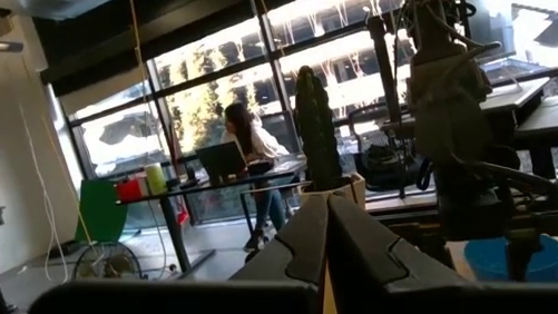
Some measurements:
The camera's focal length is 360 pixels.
Input: Would you say the point at (x=95, y=79) or the point at (x=495, y=1) is farther from the camera?
Output: The point at (x=95, y=79)
Input: Check whether the distance from the camera to the point at (x=257, y=165) is below 1 meter.
Output: No
Input: Which has the larger distance to the camera, the point at (x=555, y=219) or the point at (x=316, y=88)?
Output: The point at (x=316, y=88)
Input: Between the point at (x=495, y=1) and the point at (x=325, y=223), what's the distance?
Output: ~1.63 meters
Input: Which one is more distant from the lens: the point at (x=19, y=156) or the point at (x=325, y=223)?
Output: The point at (x=19, y=156)
Input: How far off is the point at (x=555, y=219) from the point at (x=19, y=156)?
Output: ~4.67 meters
